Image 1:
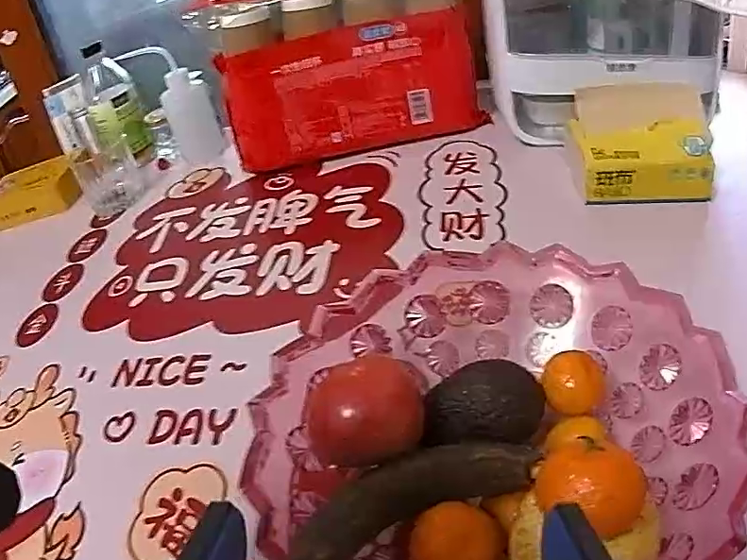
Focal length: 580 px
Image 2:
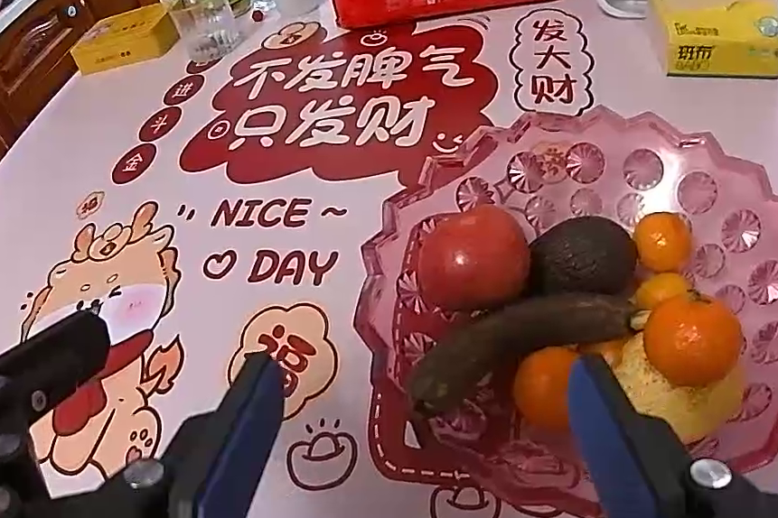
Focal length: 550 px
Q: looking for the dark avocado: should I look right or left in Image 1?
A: right
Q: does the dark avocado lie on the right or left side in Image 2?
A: right
